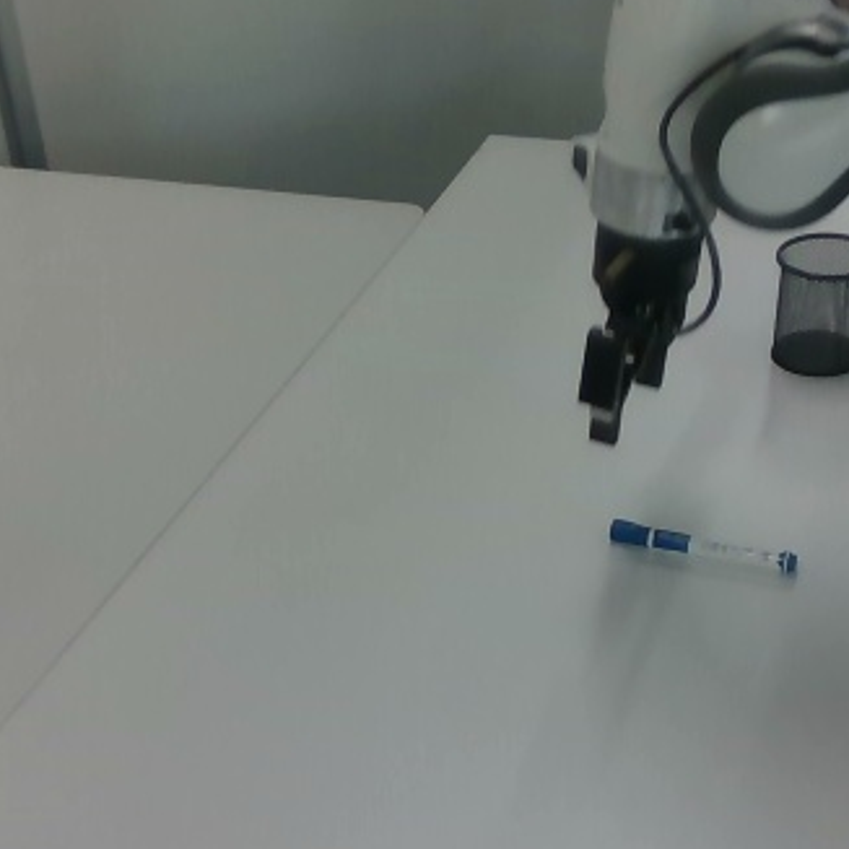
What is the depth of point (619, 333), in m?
1.10
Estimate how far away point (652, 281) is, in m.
1.08
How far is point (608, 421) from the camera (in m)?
1.14
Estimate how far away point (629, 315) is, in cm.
110.3
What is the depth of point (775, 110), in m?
0.90
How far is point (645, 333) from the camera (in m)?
1.12
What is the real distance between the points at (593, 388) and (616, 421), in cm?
3.1
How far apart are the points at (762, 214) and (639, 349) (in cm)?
20.1
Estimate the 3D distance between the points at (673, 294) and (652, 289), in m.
0.02
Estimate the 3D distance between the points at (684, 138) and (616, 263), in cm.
10.2
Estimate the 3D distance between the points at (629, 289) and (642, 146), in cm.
10.6
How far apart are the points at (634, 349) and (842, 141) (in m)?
0.26
